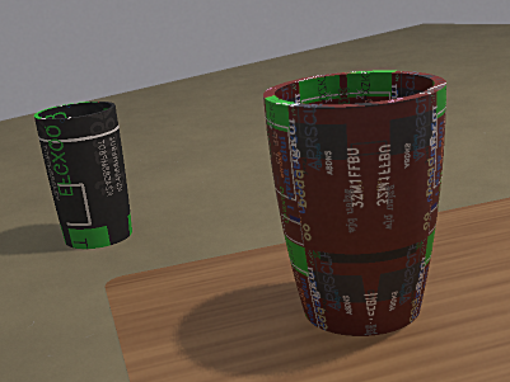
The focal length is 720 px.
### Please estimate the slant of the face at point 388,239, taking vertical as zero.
Approximately 6 deg.

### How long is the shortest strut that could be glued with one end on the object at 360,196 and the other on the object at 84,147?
Approximately 0.14 m.

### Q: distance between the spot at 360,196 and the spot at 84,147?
Approximately 0.20 m.

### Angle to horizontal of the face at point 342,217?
Approximately 85 deg.

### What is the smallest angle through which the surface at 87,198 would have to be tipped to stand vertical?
Approximately 2 deg.

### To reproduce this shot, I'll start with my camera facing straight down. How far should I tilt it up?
Approximately 72 deg.

